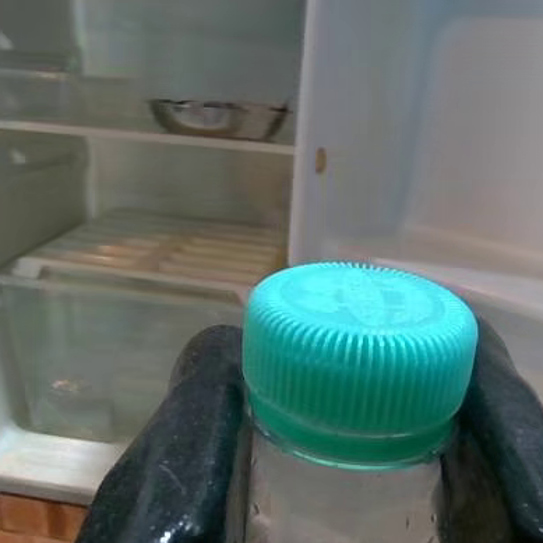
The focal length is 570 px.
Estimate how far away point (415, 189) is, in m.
0.368
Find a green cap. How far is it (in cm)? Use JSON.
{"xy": [359, 352], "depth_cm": 6.3}
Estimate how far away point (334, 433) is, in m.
0.067
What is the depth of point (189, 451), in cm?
6.2
